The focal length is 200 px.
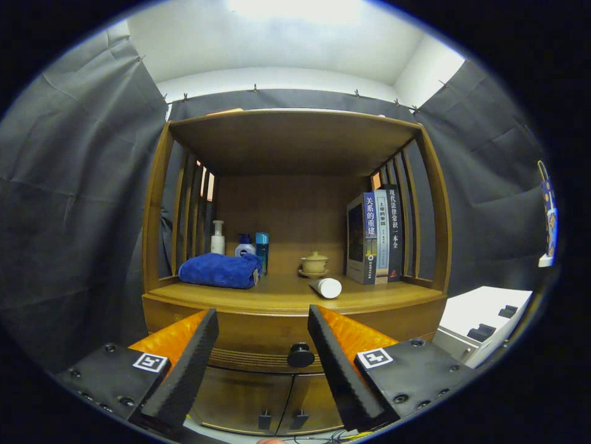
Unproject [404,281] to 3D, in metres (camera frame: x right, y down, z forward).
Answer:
(0.280, 0.164, 0.436)

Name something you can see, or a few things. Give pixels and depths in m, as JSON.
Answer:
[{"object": "blue towel", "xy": [220, 270], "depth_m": 0.375}, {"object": "white tube", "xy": [327, 287], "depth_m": 0.320}, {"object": "countertop", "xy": [289, 299], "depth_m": 0.322}, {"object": "cabinet", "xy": [295, 247], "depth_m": 0.649}]

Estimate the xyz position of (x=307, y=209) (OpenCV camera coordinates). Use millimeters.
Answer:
(41, -48, 672)

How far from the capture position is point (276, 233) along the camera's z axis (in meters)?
0.65

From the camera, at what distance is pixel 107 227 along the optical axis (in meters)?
0.47

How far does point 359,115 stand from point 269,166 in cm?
33.9

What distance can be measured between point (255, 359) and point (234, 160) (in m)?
0.55

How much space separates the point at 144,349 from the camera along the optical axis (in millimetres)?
59

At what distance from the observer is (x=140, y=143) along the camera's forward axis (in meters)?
0.64

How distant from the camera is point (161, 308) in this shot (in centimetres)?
23.5

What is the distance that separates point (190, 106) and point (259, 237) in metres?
0.96

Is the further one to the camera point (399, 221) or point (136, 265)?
point (136, 265)

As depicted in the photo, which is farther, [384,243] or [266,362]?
[384,243]

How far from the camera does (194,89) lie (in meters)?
0.88

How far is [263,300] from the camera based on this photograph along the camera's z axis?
312 millimetres

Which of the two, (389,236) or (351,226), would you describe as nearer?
(389,236)

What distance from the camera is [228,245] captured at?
0.63 m

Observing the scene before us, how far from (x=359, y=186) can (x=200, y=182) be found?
52.9 centimetres
